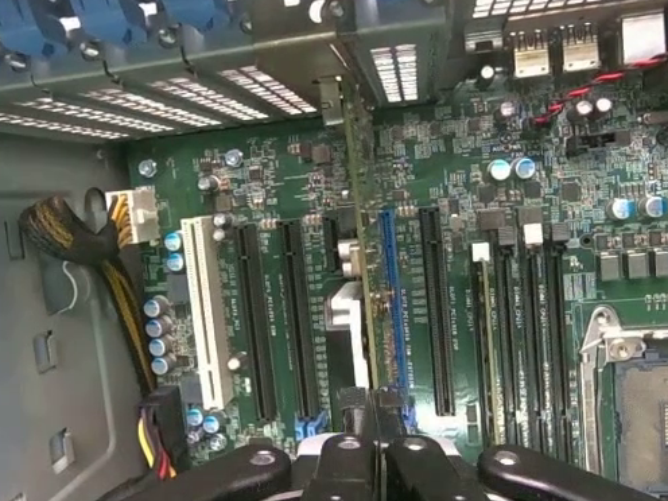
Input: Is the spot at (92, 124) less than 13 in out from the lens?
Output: yes
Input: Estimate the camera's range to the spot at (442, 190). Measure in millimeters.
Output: 224 mm
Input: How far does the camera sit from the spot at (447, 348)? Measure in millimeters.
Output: 228 mm
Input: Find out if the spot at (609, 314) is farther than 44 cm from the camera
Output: no
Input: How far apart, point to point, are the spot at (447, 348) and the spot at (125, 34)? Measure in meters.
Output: 0.171 m
